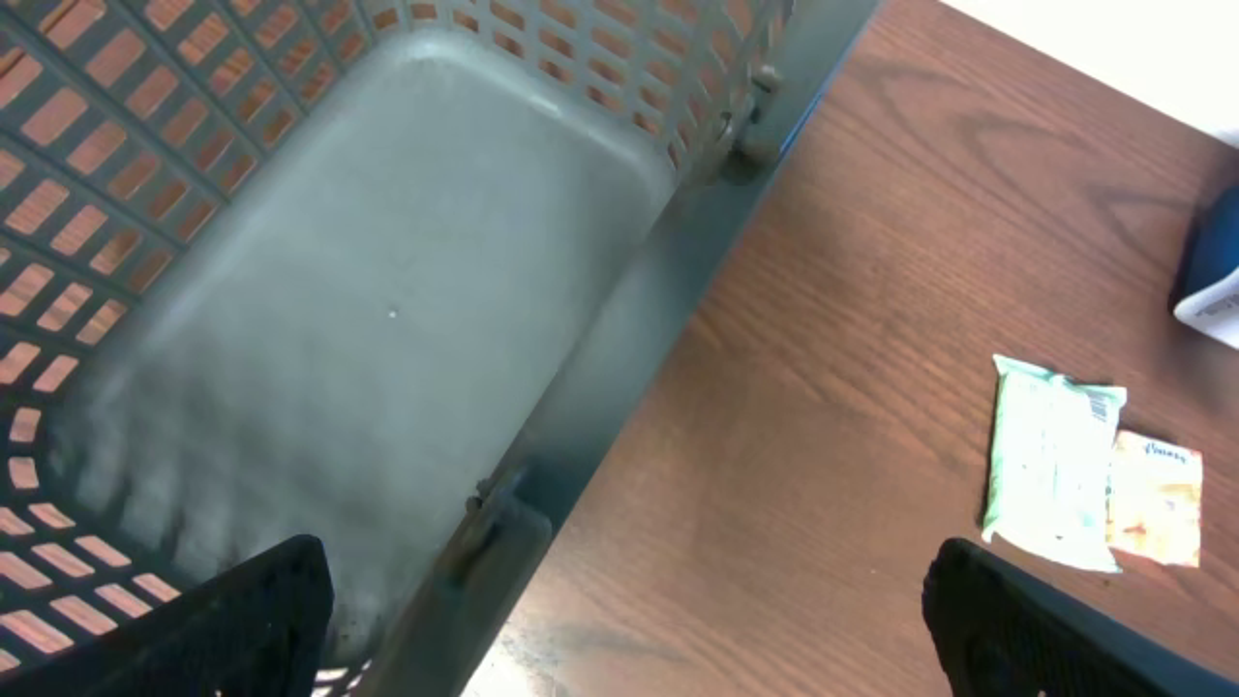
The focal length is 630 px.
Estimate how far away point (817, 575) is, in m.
0.391
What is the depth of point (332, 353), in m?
0.394
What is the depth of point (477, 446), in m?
0.388
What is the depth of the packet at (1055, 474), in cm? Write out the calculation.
True size ≈ 12.3 cm
Endpoints: (1050, 558), (1062, 376)
Apparent size = √((1062 − 1050)² + (558 − 376)²) = 182 px
Depth = focal length × true size / apparent size = 630 × 12.3 / 182 = 42.6 cm
